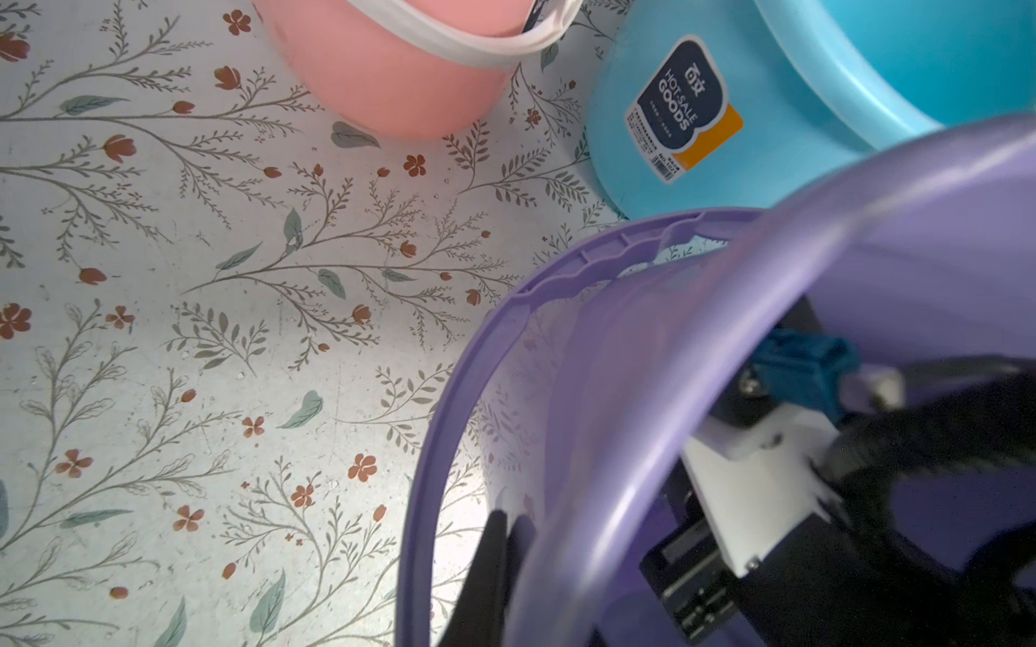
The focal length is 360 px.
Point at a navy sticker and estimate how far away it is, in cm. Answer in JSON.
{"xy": [681, 100], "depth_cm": 19.6}
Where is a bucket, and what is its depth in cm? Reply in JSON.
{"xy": [822, 82], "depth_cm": 13.9}
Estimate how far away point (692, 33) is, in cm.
17.4
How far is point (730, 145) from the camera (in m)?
0.192
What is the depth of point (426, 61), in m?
0.176
